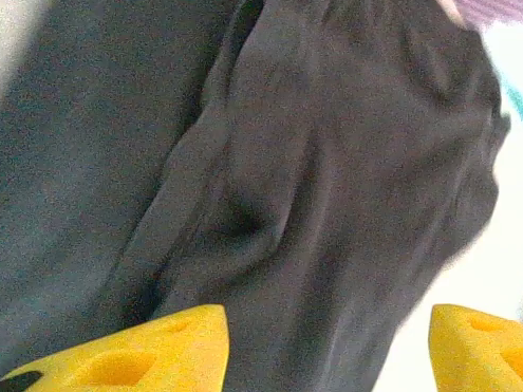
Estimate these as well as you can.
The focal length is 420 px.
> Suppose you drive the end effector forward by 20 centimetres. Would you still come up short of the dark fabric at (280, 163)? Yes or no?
no
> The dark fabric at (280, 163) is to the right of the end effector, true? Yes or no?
no
